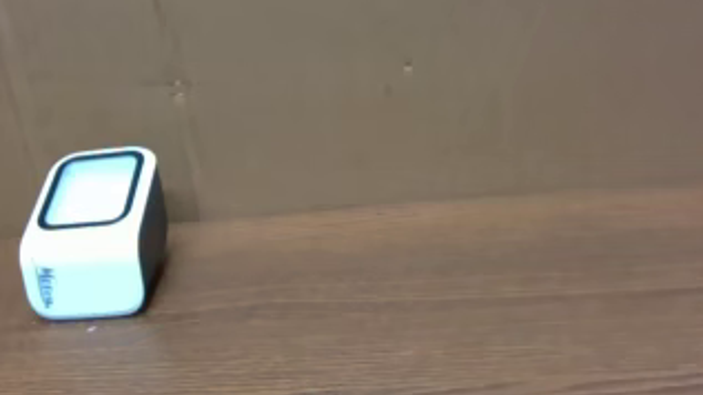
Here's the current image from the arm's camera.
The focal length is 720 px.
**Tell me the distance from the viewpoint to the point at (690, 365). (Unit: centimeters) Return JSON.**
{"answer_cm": 40.1}

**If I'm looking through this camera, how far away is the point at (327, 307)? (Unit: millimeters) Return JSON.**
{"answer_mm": 486}

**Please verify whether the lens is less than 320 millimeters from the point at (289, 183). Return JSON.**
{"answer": false}

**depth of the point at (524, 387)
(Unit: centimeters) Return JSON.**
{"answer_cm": 39.3}

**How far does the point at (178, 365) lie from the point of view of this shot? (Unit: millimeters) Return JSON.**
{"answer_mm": 438}

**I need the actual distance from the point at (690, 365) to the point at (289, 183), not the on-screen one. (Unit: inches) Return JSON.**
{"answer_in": 13.6}

